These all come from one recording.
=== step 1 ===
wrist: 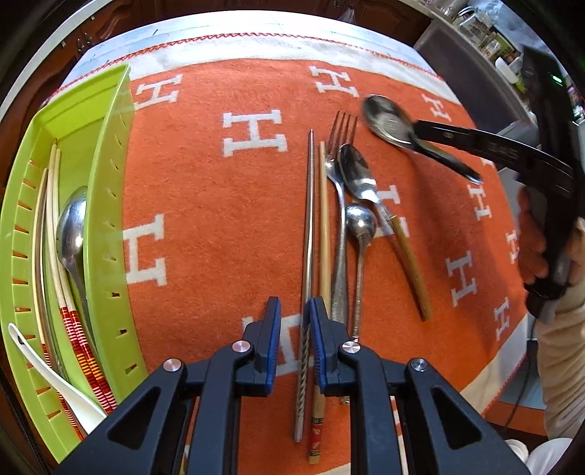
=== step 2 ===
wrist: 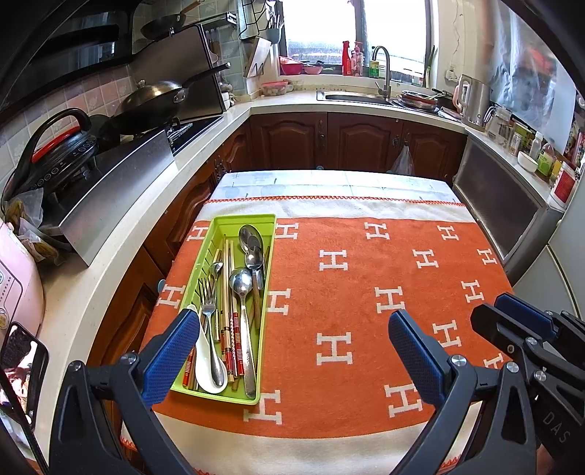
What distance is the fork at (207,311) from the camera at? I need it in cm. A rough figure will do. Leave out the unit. 30
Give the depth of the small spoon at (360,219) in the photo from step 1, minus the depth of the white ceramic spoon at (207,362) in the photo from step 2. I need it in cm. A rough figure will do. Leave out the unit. -10
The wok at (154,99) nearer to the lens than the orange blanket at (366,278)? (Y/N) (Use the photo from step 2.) N
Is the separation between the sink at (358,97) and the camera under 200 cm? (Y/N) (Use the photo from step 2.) Y
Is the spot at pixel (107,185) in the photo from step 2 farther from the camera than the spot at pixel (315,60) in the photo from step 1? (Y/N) Y
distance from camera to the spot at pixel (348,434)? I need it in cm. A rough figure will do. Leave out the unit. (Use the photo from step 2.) 19
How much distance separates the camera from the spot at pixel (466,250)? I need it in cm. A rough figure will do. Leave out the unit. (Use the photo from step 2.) 36
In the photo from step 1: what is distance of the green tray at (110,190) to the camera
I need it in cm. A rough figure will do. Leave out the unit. 10
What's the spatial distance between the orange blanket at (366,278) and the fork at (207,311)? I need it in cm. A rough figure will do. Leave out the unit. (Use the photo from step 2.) 25
